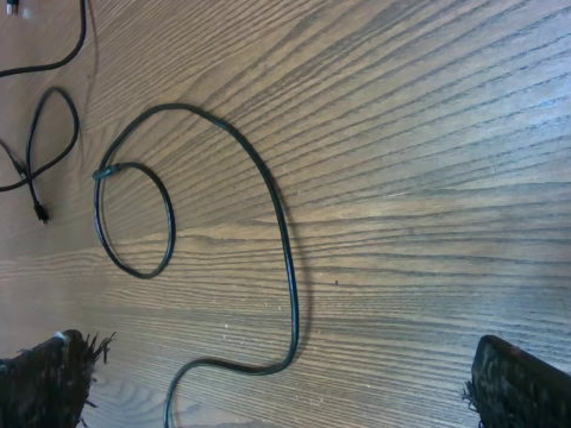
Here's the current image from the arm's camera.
* **the spot at x=545, y=121 depth from viewpoint (centimetres):** 17.2
* **the spot at x=281, y=389 depth from viewpoint (centimetres):** 29.4
* **the spot at x=315, y=237 depth from viewpoint (centimetres):** 25.7
* **the spot at x=344, y=86 depth from viewpoint (centimetres):** 23.0
* **the spot at x=8, y=395 depth from viewpoint (centimetres):** 6.9
